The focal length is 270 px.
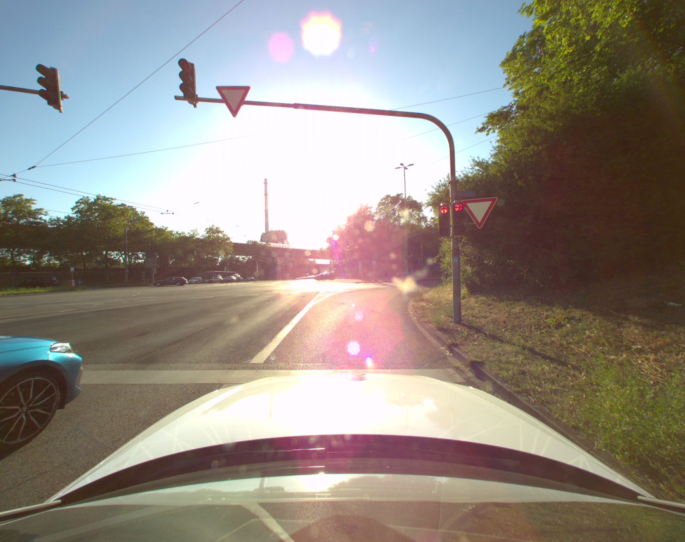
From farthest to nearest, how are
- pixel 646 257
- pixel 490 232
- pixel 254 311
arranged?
pixel 254 311, pixel 490 232, pixel 646 257

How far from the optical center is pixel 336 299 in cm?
1432

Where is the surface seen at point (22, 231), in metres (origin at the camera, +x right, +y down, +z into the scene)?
(-59.42, -7.17, 49.69)

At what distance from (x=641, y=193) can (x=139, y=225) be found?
7369cm

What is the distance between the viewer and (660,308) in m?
4.54

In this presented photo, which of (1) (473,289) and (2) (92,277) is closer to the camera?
(1) (473,289)

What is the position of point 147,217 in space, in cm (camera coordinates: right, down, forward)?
(-5005, -1349, 6892)

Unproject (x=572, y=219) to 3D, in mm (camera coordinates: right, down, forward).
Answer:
(5990, -1322, 7120)

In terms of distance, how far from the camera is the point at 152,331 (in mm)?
7191

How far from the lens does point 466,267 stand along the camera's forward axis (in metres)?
10.3

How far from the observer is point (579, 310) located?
566 cm

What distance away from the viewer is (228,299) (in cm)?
1557

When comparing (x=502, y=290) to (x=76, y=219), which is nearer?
(x=502, y=290)

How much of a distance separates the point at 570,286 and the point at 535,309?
121cm

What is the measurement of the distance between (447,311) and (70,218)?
83489mm

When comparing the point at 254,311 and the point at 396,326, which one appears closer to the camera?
the point at 396,326

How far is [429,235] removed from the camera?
41500 mm

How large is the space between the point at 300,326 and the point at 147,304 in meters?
11.0

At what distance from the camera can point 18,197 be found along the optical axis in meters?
50.4

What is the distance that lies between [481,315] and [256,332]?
6.04m

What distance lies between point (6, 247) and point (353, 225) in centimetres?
7120

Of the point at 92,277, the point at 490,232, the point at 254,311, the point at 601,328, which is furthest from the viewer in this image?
the point at 92,277

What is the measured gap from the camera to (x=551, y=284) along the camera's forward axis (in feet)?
23.4
